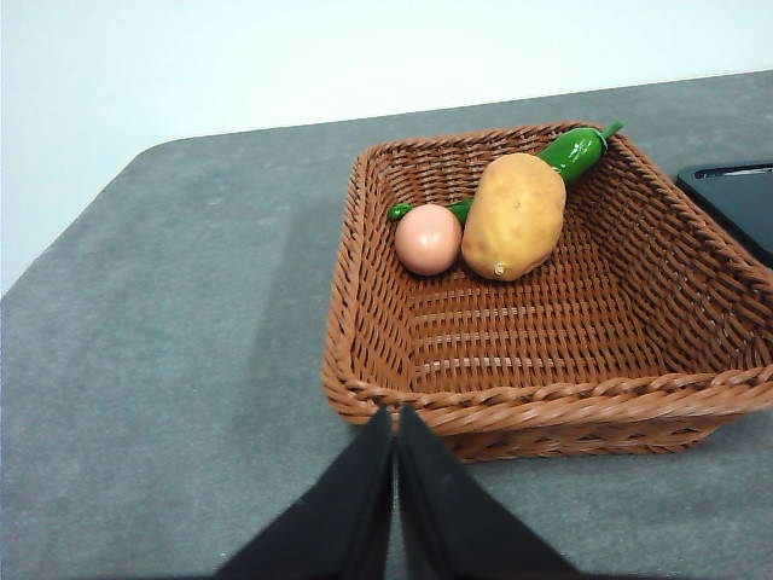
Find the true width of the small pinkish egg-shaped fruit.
About 0.041 metres.
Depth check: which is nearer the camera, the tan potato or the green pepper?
The tan potato, by the look of it.
